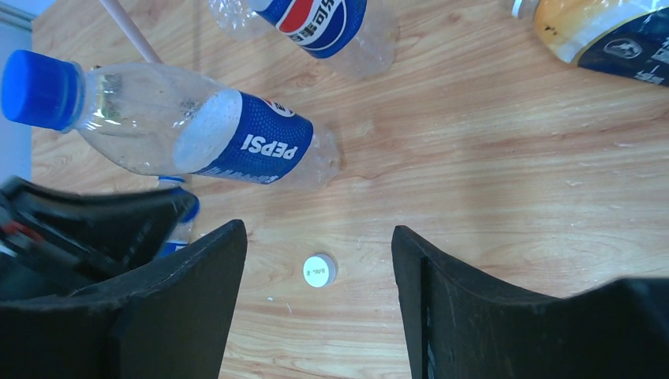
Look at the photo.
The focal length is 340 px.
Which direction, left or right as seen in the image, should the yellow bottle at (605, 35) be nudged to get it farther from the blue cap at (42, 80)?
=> right
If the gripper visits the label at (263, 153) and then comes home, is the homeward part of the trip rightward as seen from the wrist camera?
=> yes
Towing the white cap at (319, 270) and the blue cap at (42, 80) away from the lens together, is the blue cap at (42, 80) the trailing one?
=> yes
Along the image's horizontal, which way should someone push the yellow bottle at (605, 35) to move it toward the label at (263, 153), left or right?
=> left
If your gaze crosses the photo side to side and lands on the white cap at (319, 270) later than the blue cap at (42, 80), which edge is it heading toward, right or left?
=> right
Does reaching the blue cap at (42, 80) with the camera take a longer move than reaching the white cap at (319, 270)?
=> no
